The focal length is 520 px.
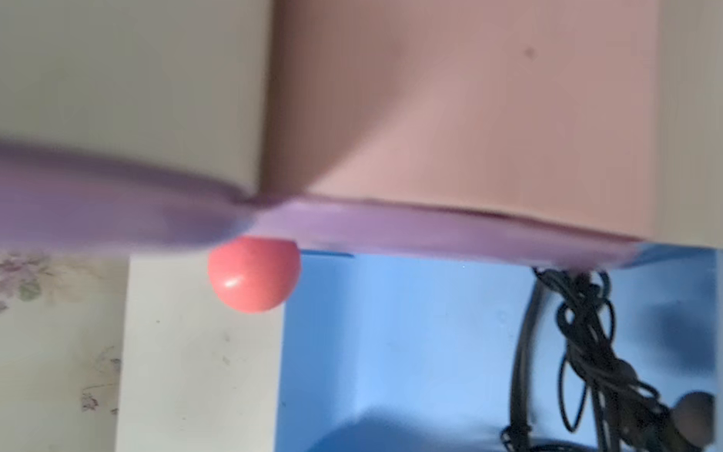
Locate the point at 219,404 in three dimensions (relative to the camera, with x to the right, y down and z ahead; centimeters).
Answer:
(-10.9, 13.3, 43.6)

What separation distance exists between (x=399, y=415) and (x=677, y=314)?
0.459 ft

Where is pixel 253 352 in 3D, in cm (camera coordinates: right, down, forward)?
(-7.5, 8.7, 39.9)

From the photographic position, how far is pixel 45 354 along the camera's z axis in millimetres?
685

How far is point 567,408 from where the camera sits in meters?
0.183

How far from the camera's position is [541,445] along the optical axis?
186mm

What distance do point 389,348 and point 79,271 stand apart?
1.931ft

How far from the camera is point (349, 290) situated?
27.5cm

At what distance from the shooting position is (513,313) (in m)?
0.207

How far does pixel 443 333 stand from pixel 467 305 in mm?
19

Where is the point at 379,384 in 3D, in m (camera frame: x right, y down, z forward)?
(0.012, 0.075, 0.264)

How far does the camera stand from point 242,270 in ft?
0.452

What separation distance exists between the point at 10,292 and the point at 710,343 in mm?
739

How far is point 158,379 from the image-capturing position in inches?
21.84

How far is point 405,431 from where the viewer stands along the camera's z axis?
0.247 m

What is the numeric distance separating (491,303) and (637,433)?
8.2 centimetres

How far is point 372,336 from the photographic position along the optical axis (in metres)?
0.271

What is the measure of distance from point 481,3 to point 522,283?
15.1cm
